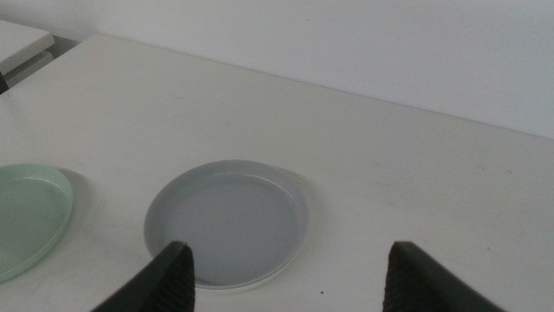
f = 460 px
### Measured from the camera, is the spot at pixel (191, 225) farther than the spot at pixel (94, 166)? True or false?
false

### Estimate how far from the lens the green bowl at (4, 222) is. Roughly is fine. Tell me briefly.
Somewhere near 56 centimetres.

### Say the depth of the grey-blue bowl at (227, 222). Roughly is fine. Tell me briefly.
Close to 53 centimetres.

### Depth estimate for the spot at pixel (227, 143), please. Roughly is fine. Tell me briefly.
Around 63 centimetres.

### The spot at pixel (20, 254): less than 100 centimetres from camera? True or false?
true

